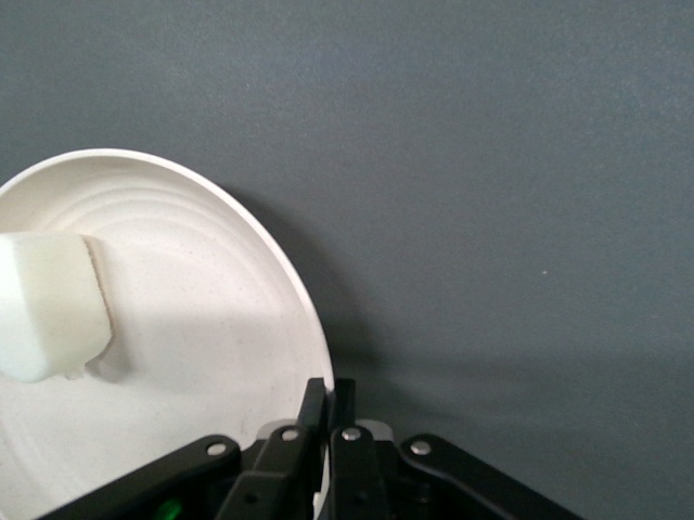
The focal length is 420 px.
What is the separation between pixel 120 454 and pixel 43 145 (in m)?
0.15

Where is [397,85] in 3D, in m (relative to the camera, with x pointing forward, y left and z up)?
(0.163, -0.018, 0.069)

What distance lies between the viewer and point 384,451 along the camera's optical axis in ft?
0.39

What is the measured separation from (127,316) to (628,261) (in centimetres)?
20.4

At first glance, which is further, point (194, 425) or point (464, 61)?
point (194, 425)

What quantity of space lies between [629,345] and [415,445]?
9.8cm

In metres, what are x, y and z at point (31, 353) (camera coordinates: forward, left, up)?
(0.154, 0.118, -0.034)

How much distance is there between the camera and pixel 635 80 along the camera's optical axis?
0.477ft

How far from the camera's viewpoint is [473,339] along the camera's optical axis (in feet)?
0.55

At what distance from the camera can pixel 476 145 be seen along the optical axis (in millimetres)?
159

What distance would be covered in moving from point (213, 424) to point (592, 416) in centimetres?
15.5

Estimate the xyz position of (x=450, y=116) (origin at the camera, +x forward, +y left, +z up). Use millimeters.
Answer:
(160, -38, 55)

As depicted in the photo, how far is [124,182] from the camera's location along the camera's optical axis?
165 mm

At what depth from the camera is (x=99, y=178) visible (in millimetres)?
164

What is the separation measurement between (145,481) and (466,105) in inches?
6.17

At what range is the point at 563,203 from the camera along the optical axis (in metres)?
0.15

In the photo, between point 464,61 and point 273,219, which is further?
point 273,219

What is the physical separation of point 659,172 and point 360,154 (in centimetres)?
10.8

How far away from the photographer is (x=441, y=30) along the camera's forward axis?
0.515 feet

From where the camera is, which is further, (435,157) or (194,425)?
(194,425)

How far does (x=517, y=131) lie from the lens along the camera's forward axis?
0.509 feet
